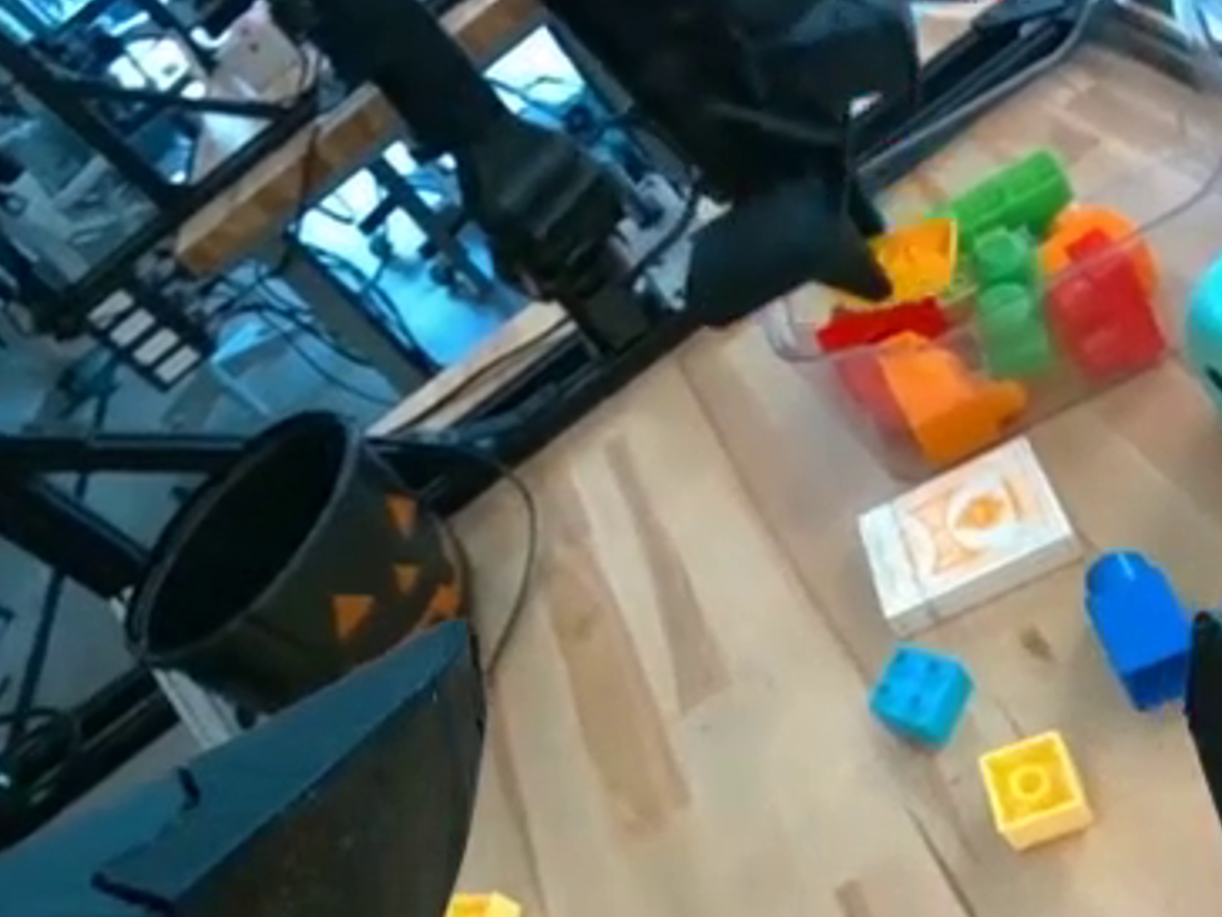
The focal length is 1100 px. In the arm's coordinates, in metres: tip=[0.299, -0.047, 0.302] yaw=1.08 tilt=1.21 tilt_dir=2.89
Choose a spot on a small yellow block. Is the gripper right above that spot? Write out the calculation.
Small yellow block: at (1035, 787)
Where the gripper would land: below the image
Offset right in the image ≈ -0.072 m
Offset up in the image ≈ 0.149 m
Image right, in the arm's axes = (cos(yaw), sin(yaw)) = (cos(1.08), sin(1.08)) = (0.471, 0.882)
Image up, in the arm's axes = (-sin(yaw), cos(yaw)) = (-0.882, 0.471)
Move = offset right × image right + offset up × image up = -0.072 × (0.471, 0.882) + 0.149 × (-0.882, 0.471) = (-0.165, 0.007) m
Target = tip + move = (0.299, -0.047) + (-0.165, 0.007) = (0.134, -0.040) m
Distance to move = √((-0.165)² + 0.007²) = 0.165 m
Lined up (within 0.02 m)? 0.165 ≥ 0.02, so no
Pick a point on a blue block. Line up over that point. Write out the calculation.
Blue block: at (1139, 616)
Where the gripper would land: below the image
Offset right in the image ≈ -0.014 m
Offset up in the image ≈ 0.196 m
Image right, in the arm's axes = (cos(yaw), sin(yaw)) = (cos(1.08), sin(1.08)) = (0.471, 0.882)
Image up, in the arm's axes = (-sin(yaw), cos(yaw)) = (-0.882, 0.471)
Move = offset right × image right + offset up × image up = -0.014 × (0.471, 0.882) + 0.196 × (-0.882, 0.471) = (-0.179, 0.080) m
Target = tip + move = (0.299, -0.047) + (-0.179, 0.080) = (0.120, 0.033) m
Distance to move = √((-0.179)² + 0.080²) = 0.196 m
Lined up to begin with (within 0.02 m)? 0.196 ≥ 0.02, so no
